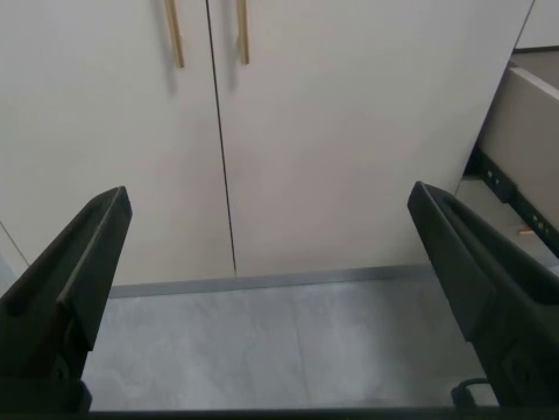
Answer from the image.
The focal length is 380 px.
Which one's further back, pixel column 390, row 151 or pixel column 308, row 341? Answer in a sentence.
Of pixel column 390, row 151 and pixel column 308, row 341, the one sitting further away is pixel column 308, row 341.
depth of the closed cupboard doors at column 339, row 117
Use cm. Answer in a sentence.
By my estimate, the closed cupboard doors at column 339, row 117 are 57.7 cm from the camera.
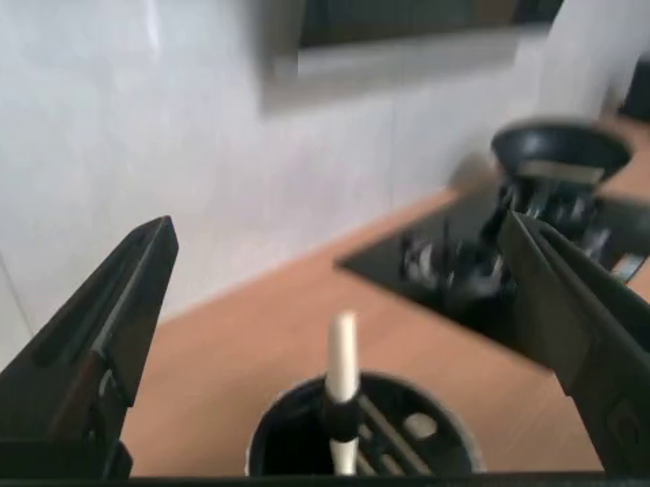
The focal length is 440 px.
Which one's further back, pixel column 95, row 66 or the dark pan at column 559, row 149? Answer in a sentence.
Of pixel column 95, row 66 and the dark pan at column 559, row 149, the one sitting further away is the dark pan at column 559, row 149.
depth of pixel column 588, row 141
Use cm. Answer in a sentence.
By my estimate, pixel column 588, row 141 is 93.3 cm from the camera.
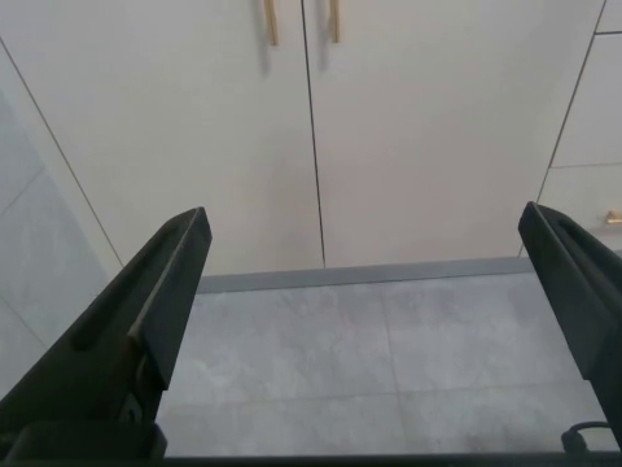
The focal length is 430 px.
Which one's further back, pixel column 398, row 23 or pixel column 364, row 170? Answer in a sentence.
Of pixel column 398, row 23 and pixel column 364, row 170, the one sitting further away is pixel column 364, row 170.
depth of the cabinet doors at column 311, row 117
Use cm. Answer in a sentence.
By my estimate, the cabinet doors at column 311, row 117 are 66.2 cm from the camera.
